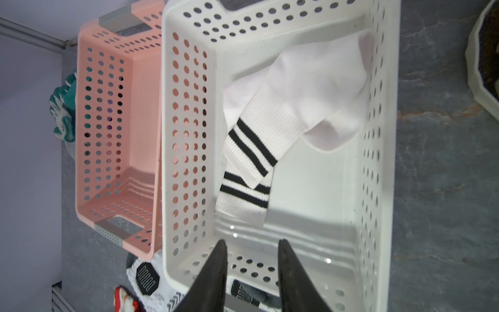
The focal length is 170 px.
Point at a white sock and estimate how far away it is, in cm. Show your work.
Pixel: (316, 77)
Endpoints: (270, 66), (320, 121)
Span in pixels = √((320 - 270)² + (121 - 66)²) = 74 px
Real span ≈ 7.7 cm
Distance = focal length · real span / span in pixels = 170 · 7.7 / 74 = 17.7 cm
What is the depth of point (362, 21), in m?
0.172
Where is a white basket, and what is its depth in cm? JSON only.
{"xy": [331, 202], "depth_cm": 19.4}
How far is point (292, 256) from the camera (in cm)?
7.9
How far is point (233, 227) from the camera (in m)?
0.254
